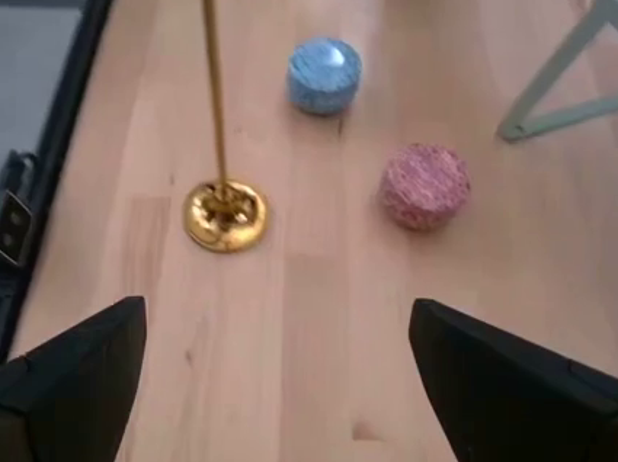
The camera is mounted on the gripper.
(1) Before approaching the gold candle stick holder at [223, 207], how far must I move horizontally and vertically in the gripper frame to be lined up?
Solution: 2.4 centimetres to the left / 4.9 centimetres down
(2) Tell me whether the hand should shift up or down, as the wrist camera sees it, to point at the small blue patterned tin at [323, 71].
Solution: Up
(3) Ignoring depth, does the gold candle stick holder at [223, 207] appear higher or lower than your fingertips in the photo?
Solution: Higher
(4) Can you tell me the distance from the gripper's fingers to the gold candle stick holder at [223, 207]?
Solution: 26.4 centimetres
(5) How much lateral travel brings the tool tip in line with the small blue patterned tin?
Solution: 5.8 centimetres to the right
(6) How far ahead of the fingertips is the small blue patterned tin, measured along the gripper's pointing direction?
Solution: 32.0 centimetres
